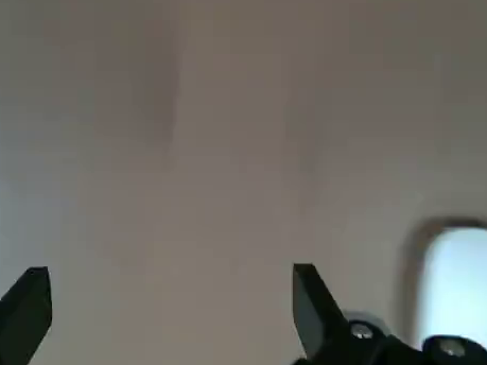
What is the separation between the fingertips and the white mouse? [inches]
~7.9 inches.

